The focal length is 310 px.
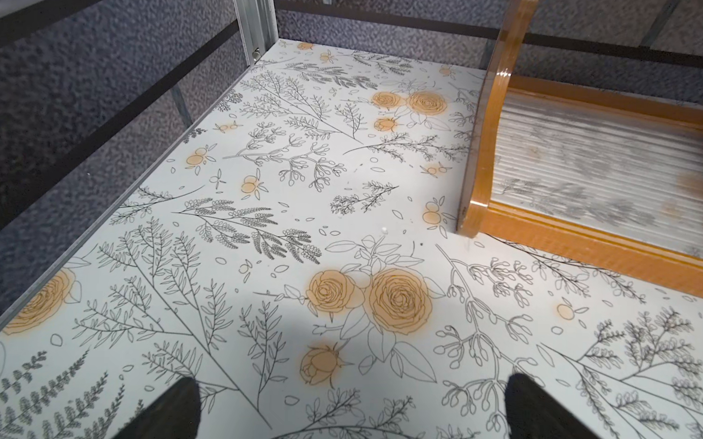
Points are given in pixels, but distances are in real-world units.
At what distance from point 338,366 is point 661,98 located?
0.448m

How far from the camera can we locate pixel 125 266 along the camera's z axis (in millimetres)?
200

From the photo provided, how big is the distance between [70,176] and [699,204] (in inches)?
19.14

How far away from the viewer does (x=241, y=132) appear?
0.282m

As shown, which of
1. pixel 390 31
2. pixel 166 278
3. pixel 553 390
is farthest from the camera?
pixel 390 31

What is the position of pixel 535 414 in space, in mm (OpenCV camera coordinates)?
(45, 45, 80)

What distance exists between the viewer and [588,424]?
153 millimetres

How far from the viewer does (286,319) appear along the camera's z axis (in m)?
0.181

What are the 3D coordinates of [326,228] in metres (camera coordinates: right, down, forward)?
(-0.017, 0.006, 0.220)

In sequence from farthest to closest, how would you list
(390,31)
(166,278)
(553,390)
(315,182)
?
(390,31) → (315,182) → (166,278) → (553,390)

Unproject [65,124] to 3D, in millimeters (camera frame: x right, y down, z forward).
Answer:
(-220, -69, 237)

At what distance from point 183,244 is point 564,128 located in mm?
328

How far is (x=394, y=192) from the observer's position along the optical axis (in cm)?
24.0

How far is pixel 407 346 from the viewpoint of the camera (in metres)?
0.173

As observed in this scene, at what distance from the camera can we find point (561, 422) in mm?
74

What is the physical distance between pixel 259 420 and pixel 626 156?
32.9 centimetres

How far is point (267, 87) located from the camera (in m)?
0.328

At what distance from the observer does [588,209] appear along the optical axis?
233 millimetres

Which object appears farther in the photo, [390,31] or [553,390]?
[390,31]

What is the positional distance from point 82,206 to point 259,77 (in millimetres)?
201

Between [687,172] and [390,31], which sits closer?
[687,172]

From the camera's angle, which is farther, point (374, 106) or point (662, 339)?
point (374, 106)

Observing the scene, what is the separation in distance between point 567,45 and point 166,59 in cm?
42.9
